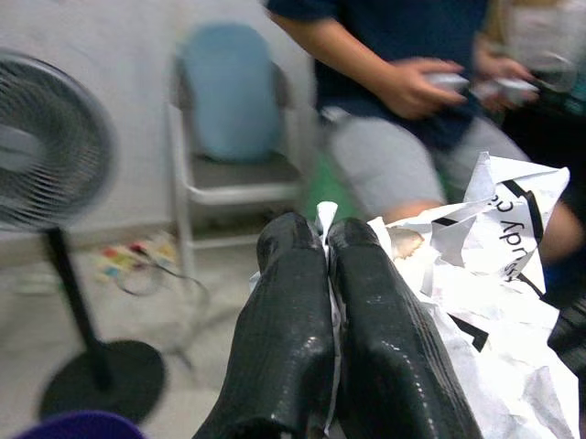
How much distance separates the camera from the spot at (x=363, y=276)? Tell me briefly.

It's roughly 2.6 inches from the lens.

What's the camera depth reading for the spot at (x=112, y=404)? Tell me briefly.

34.2 inches or so.

What's the depth to the spot at (x=27, y=172)? Tell me briefly.

The depth is 21.5 inches.

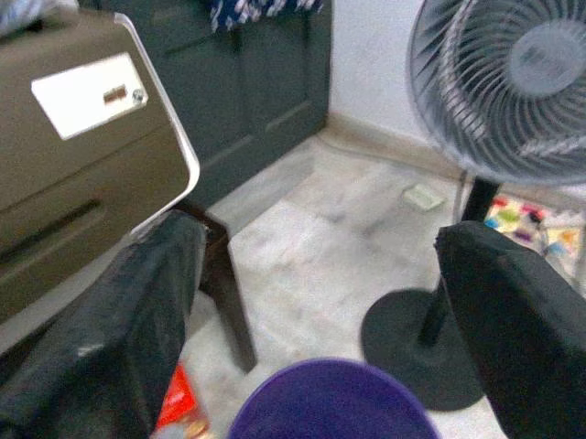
How much distance separates the camera from the spot at (x=371, y=283)? Tell me briefly.

It's roughly 38.1 inches from the lens.

What's the camera depth reading for the spot at (x=42, y=105)? Tell me briefly.

13.0 inches or so.

What's the depth to the spot at (x=265, y=216)? Tell me briefly.

The depth is 46.2 inches.

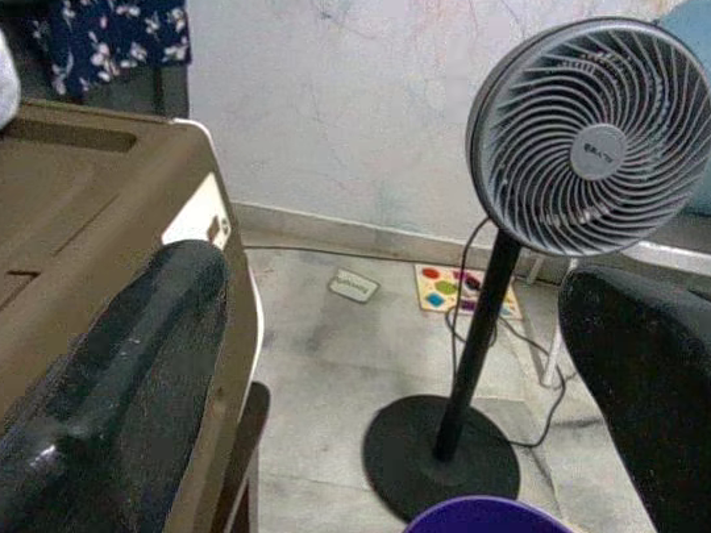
How much distance separates the camera from the spot at (x=370, y=420)? Tell me briefly.

It's roughly 41.4 inches from the lens.

What's the camera depth reading for the spot at (x=314, y=395)? Tell me briefly.

42.5 inches or so.

What's the depth to the spot at (x=407, y=36)? Tell me briefly.

The depth is 48.5 inches.

